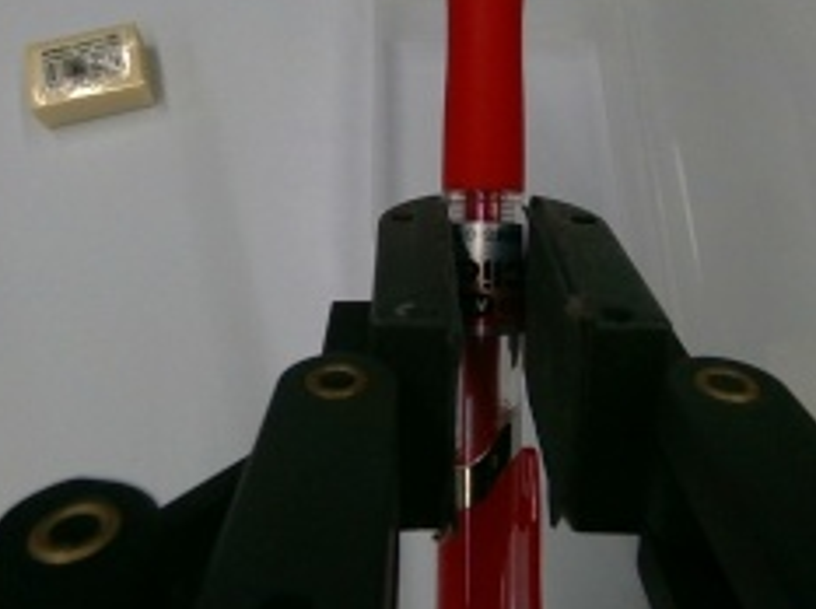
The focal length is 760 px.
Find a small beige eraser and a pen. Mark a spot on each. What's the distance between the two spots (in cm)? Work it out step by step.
Small beige eraser: at (85, 68), depth ≈ 21.6 cm
Pen: at (488, 544), depth ≈ 8.7 cm
Difference across the image ≈ 12.7 cm
Depth difference = 21.6 - 8.7 = 12.9 cm
Total distance = sqrt(difference across the image^2 + depth difference^2) = sqrt(12.7^2 + 12.9^2) = 18.1 cm
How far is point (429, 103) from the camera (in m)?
0.228
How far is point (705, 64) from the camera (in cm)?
19.1
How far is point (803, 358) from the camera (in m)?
0.155
